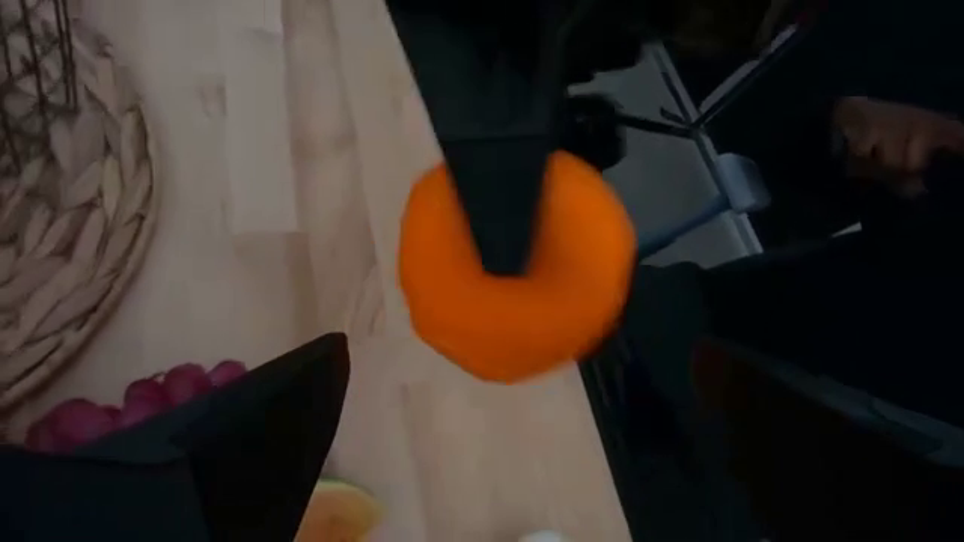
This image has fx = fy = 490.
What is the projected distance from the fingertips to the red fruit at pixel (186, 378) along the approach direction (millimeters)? 107
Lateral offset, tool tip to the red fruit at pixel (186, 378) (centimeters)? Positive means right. -15.6
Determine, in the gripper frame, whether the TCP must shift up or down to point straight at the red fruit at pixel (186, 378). down
